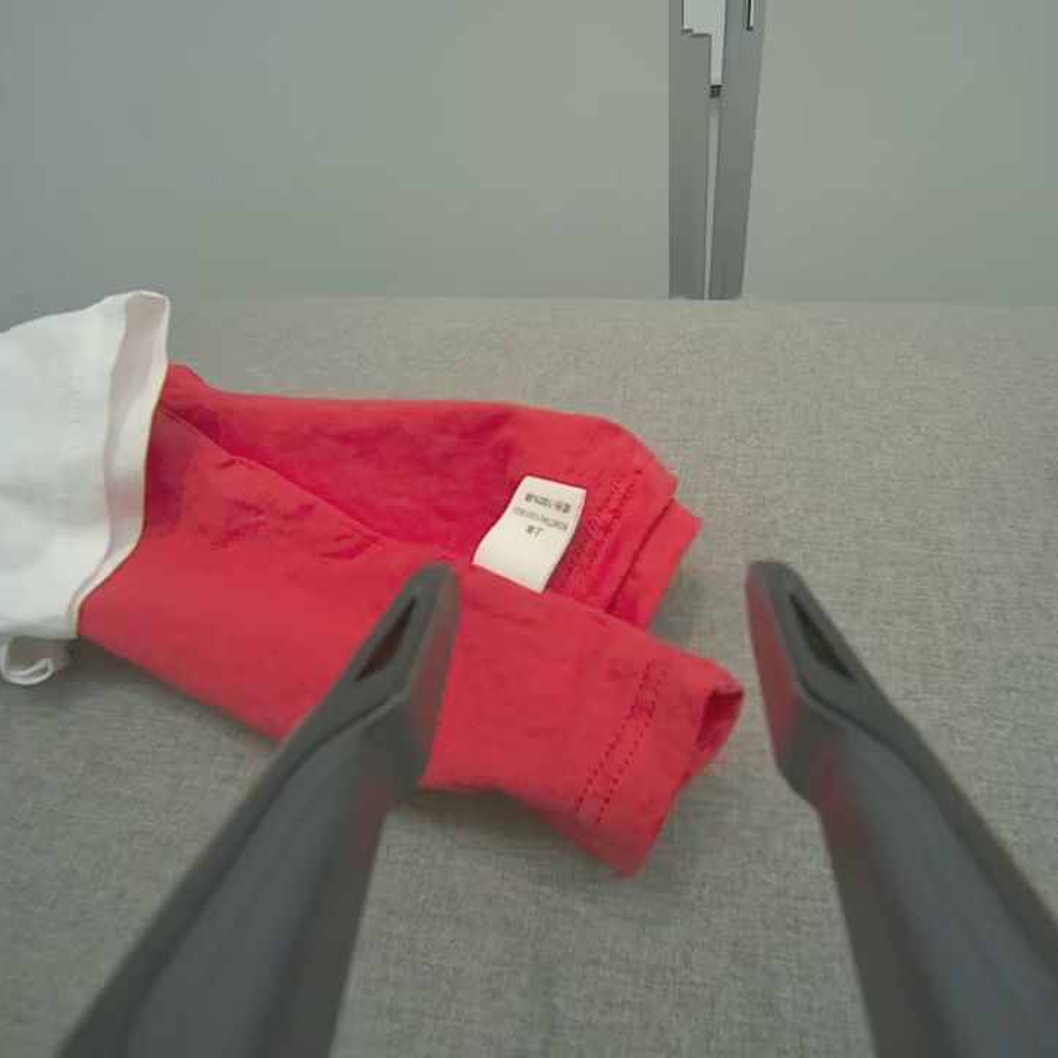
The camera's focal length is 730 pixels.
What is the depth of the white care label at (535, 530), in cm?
22.6
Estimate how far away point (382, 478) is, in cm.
25.7
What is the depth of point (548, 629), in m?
0.19
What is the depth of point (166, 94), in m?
0.71
